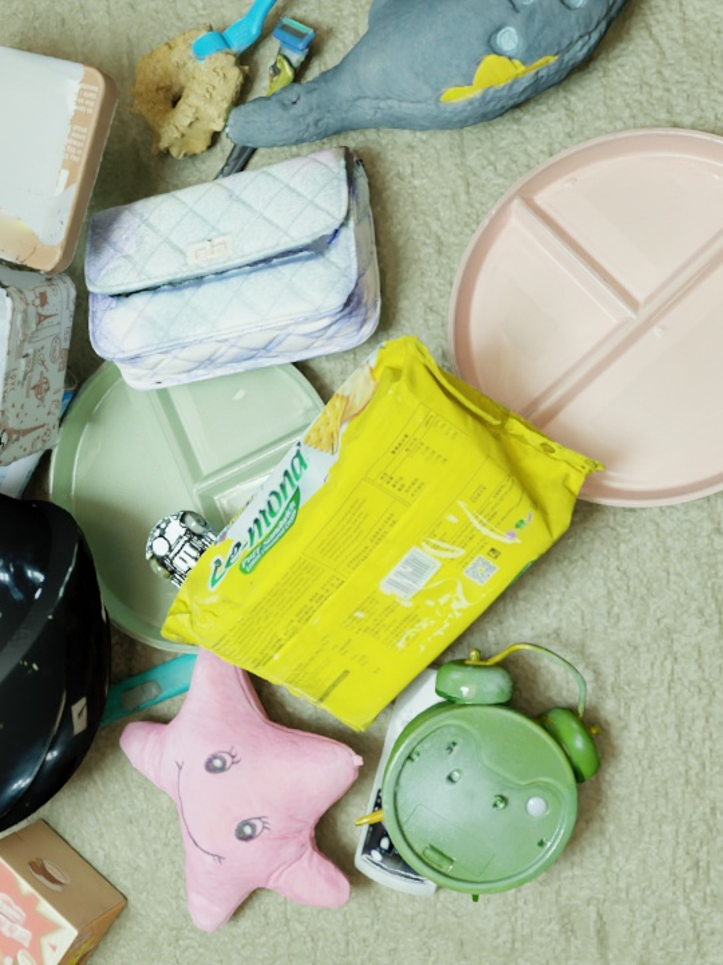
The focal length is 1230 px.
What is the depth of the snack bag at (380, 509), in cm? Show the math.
Edge pixels: (498, 405), (268, 683)
Real size ≈ 21.9 cm
Size in pixels = √((498 - 268)² + (683 - 405)²) = 361 px
Distance = focal length × real size / size in pixels = 1230 × 21.9 / 361 = 74.6 cm
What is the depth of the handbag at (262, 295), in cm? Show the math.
Edge pixels: (87, 306), (376, 241)
Real size ≈ 19.8 cm
Size in pixels = √((376 - 87)² + (306 - 241)²) = 296 px
Distance = focal length × real size / size in pixels = 1230 × 19.8 / 296 = 82.3 cm
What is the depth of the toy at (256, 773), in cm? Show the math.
Edge pixels: (204, 650), (204, 931)
Real size ≈ 18.9 cm
Size in pixels = 931 - 650 = 281 px
Distance = focal length × real size / size in pixels = 1230 × 18.9 / 281 = 82.7 cm
